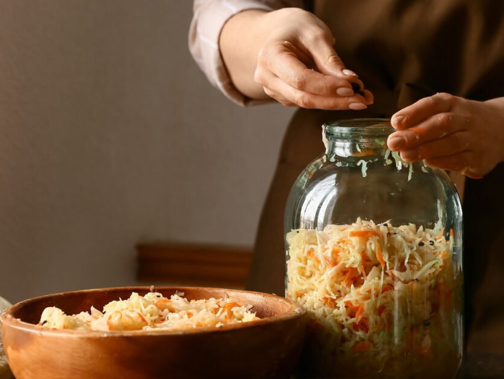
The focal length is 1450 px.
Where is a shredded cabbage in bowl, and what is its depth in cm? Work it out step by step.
Pixel: (151, 313)
Edges: (39, 320), (251, 310)
Size in pixels = sqrt((251 - 39)^2 + (320 - 310)^2) = 212 px
True size: about 18.6 cm
Distance from the camera = focal length * true size / size in pixels = 1450 * 18.6 / 212 = 127.2 cm
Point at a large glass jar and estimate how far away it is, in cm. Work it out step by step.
Pixel: (376, 261)
Edges: (350, 121), (398, 376)
Size in pixels = sqrt((398 - 350)^2 + (376 - 121)^2) = 259 px
True size: about 23.4 cm
Distance from the camera = focal length * true size / size in pixels = 1450 * 23.4 / 259 = 131.0 cm
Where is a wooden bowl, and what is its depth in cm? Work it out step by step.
Pixel: (152, 362)
Edges: (11, 365), (297, 357)
Size in pixels = sqrt((297 - 11)^2 + (365 - 357)^2) = 286 px
True size: about 23.8 cm
Distance from the camera = focal length * true size / size in pixels = 1450 * 23.8 / 286 = 120.7 cm
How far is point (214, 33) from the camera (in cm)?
177.8
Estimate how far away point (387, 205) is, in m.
1.33
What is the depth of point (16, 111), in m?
2.04
